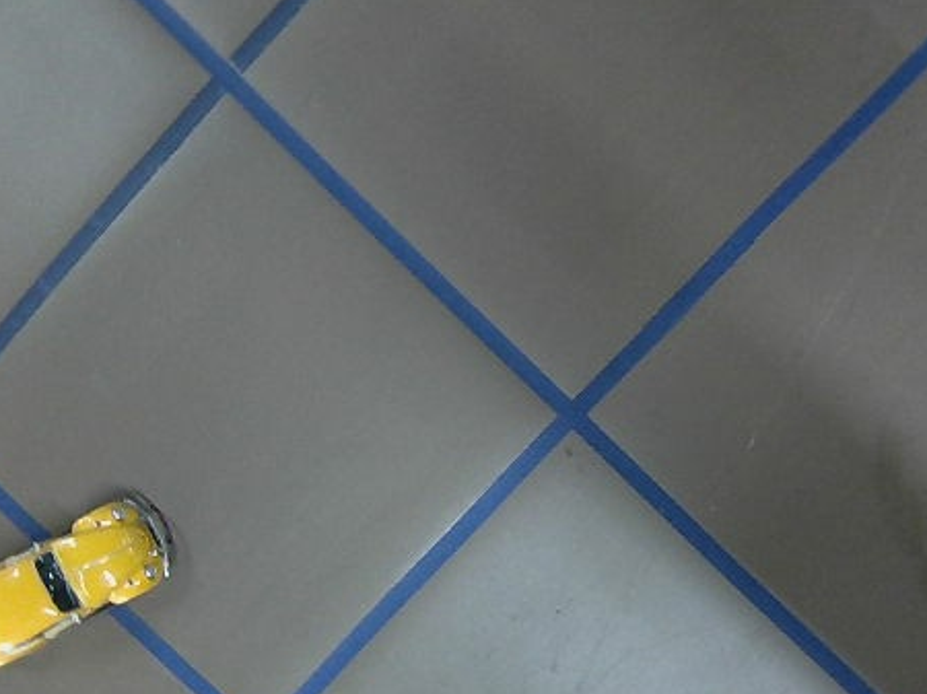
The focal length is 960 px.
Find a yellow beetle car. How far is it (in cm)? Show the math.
Position in the image: (116, 554)
Edges: (39, 544), (79, 621)
Apparent span = sqrt((79 - 39)^2 + (621 - 544)^2) = 87 px
Real span ≈ 4.3 cm
Depth = focal length * real span / apparent span = 960 * 4.3 / 87 = 47.4 cm
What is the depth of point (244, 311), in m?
0.48
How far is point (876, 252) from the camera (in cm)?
46.4
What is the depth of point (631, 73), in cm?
46.2
